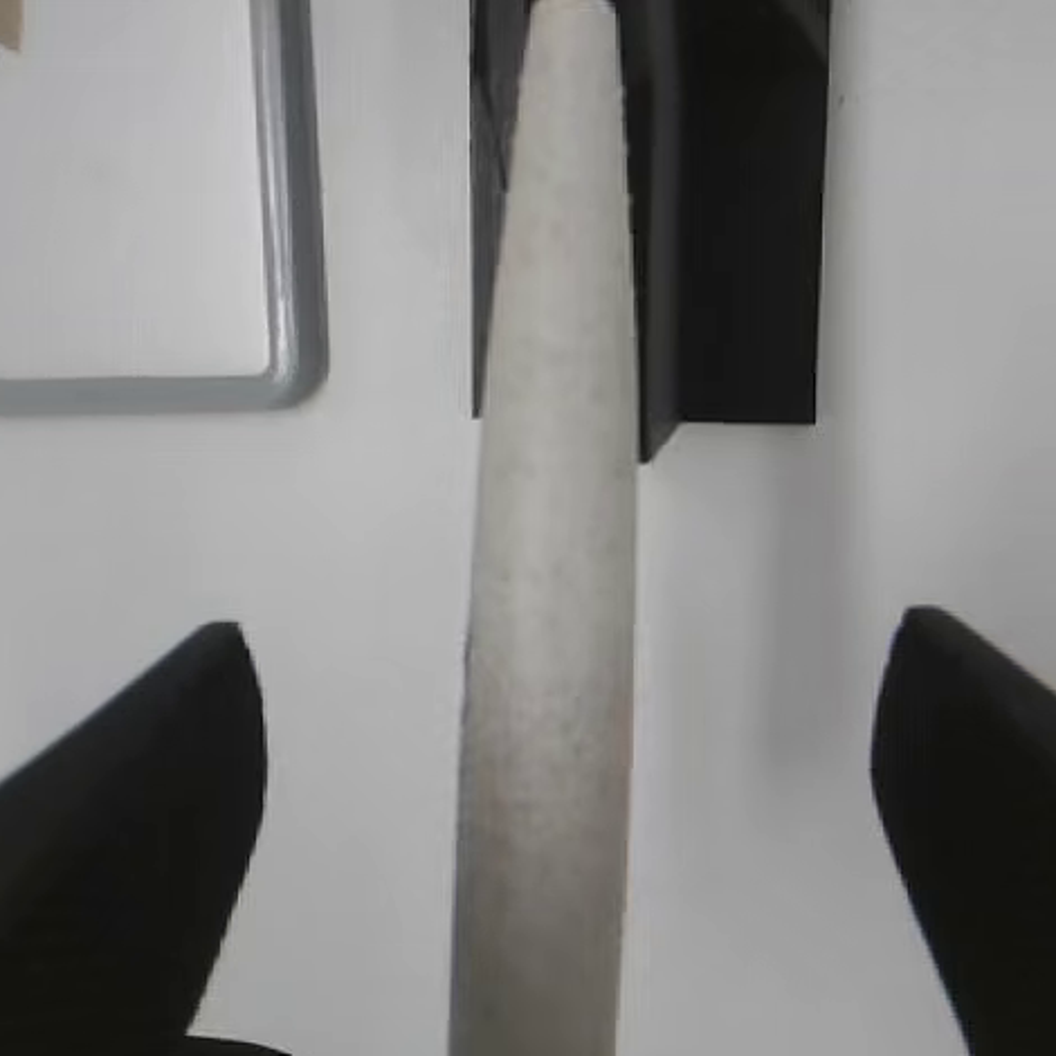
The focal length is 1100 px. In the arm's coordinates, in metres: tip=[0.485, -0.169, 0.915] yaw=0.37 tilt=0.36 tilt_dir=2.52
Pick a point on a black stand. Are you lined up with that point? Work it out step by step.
Black stand: at (729, 201)
Where the gripper would land: (573, 707)
Offset right in the picture ≈ 0.011 m
Offset up in the picture ≈ 0.069 m
Picture right, in the arm's axes = (cos(yaw), sin(yaw)) = (cos(0.37), sin(0.37)) = (0.932, 0.362)
Picture up, in the arm's axes = (-sin(yaw), cos(yaw)) = (-0.362, 0.932)
Move = offset right × picture right + offset up × picture up = 0.011 × (0.932, 0.362) + 0.069 × (-0.362, 0.932) = (-0.015, 0.068) m
Goal = tip + move = (0.485, -0.169) + (-0.015, 0.068) = (0.470, -0.101) m
Distance to move = √((-0.015)² + 0.068²) = 0.070 m
Lined up (within 0.02 m)? 0.070 ≥ 0.02, so no
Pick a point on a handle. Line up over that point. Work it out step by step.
Handle: at (544, 540)
Where the gripper would land: (573, 707)
Offset right in the picture ≈ -0.001 m
Offset up in the picture ≈ 0.020 m
Picture right, in the arm's axes = (cos(yaw), sin(yaw)) = (cos(0.37), sin(0.37)) = (0.932, 0.362)
Picture up, in the arm's axes = (-sin(yaw), cos(yaw)) = (-0.362, 0.932)
Move = offset right × picture right + offset up × picture up = -0.001 × (0.932, 0.362) + 0.020 × (-0.362, 0.932) = (-0.008, 0.018) m
Goal = tip + move = (0.485, -0.169) + (-0.008, 0.018) = (0.477, -0.151) m
Distance to move = √((-0.008)² + 0.018²) = 0.01970 m
Lined up already (within 0.02 m)? 0.01970 < 0.02, so yes
